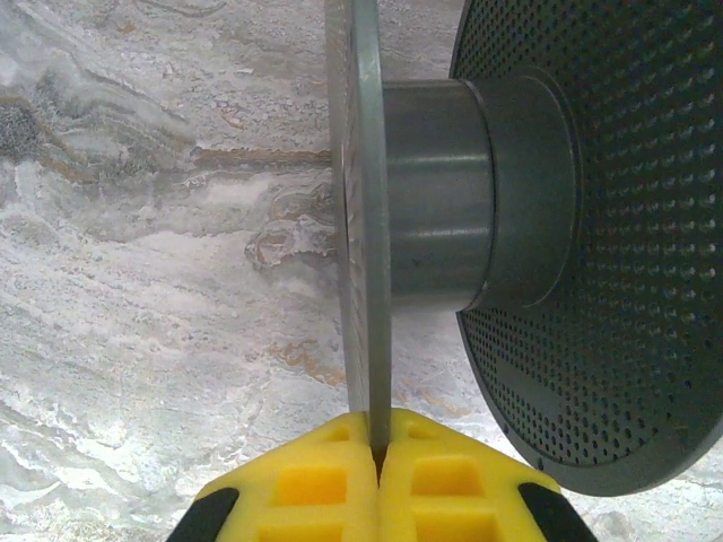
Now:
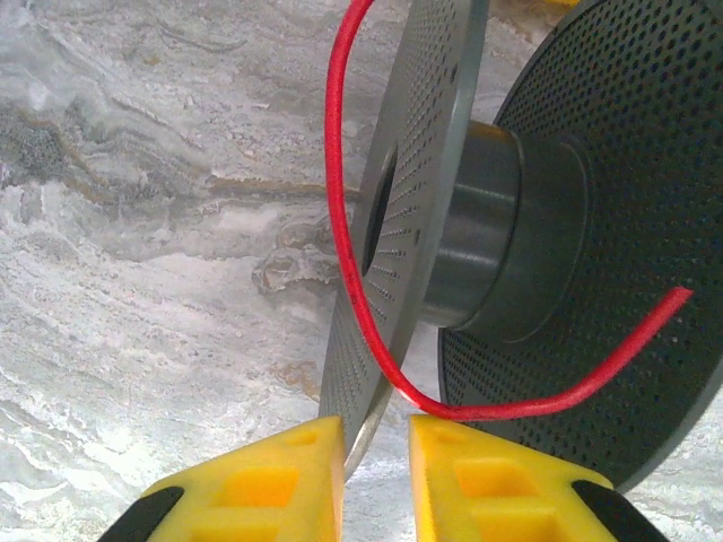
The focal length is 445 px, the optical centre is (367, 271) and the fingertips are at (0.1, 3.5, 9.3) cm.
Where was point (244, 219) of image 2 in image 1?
[234, 192]
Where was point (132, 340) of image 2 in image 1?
[121, 326]
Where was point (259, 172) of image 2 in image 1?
[246, 141]
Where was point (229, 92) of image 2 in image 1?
[211, 57]
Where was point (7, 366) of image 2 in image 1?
out of view
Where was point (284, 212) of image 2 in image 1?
[275, 183]
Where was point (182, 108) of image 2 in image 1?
[161, 77]
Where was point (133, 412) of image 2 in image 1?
[127, 403]
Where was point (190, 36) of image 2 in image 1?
[165, 1]
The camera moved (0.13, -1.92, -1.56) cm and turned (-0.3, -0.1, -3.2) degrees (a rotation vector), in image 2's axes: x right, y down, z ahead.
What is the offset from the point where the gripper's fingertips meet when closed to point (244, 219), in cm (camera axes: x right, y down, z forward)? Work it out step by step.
Match in image 1: (234, 192)
Lens distortion: small
With the camera's turn undone = (234, 192) rotated by (0.3, 0.1, 3.2) degrees = (239, 182)
Disparity in y = 182 − 219 = -37 px
Pixels from centre = 182 − 271 = -89 px
Depth = (focal length × move down − pixels from centre × move ahead) ÷ disparity = (445 × (-1.92) − (-89) × (-1.56)) ÷ (-37) = (-854.4 − 138.84) ÷ (-37) = -993.24 ÷ (-37) = 26.8 cm
Right of the camera = (x − centre x) × depth ÷ focal length = (244 − 367) × 26.8 ÷ 445 = -7.4 cm
Down from the camera = (y − centre y) × depth ÷ focal length = (219 − 271) × 26.8 ÷ 445 = -3.1 cm
Offset = (right, down, depth) − fingertips = (-7.4, -3.1, 26.8) − (0.1, 3.5, 9.3) = (-7.5, -6.6, 17.5) cm
Is that point where the fingertips would close? no
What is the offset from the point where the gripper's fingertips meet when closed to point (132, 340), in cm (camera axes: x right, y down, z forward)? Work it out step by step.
Match in image 1: (121, 326)
Lens distortion: small
With the camera's turn undone = (121, 326) rotated by (0.3, 0.1, 3.2) degrees = (120, 310)
Disparity in y = 310 − 340 = -30 px
Pixels from centre = 310 − 271 = 39 px
Depth = (focal length × move down − pixels from centre × move ahead) ÷ disparity = (445 × (-1.92) − 39 × (-1.56)) ÷ (-30) = (-854.4 − (-60.84)) ÷ (-30) = -793.56 ÷ (-30) = 26.5 cm
Right of the camera = (x − centre x) × depth ÷ focal length = (132 − 367) × 26.5 ÷ 445 = -14.0 cm
Down from the camera = (y − centre y) × depth ÷ focal length = (340 − 271) × 26.5 ÷ 445 = 4.1 cm
Offset = (right, down, depth) − fingertips = (-14.0, 4.1, 26.5) − (0.1, 3.5, 9.3) = (-14.1, 0.6, 17.2) cm
Is that point where the fingertips would close? no
